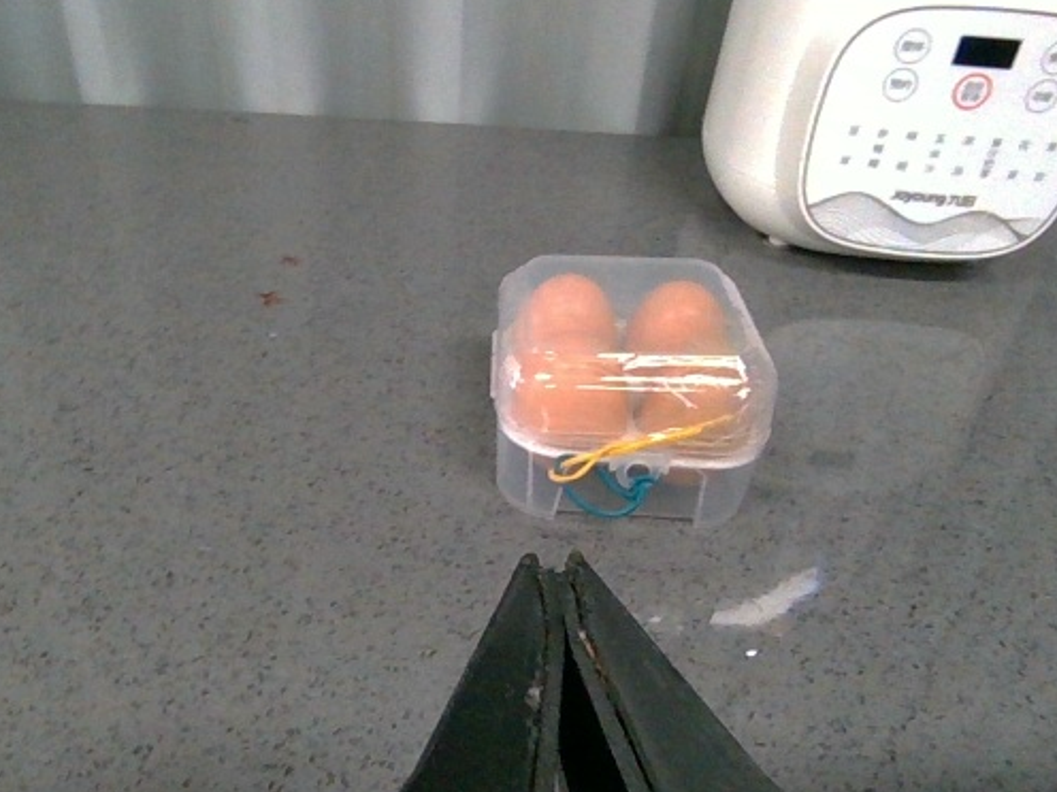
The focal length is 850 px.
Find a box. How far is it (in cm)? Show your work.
Position in the image: (631, 363)
Opposite edges: (490, 382), (774, 396)
Size in the image = √((774 - 490)² + (396 - 382)²) = 284 px
Real size ≈ 9.9 cm
Depth = focal length × real size / size in the image = 850 × 9.9 / 284 = 29.6 cm
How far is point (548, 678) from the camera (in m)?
0.077
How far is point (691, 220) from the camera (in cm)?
58.0
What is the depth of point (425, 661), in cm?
25.7
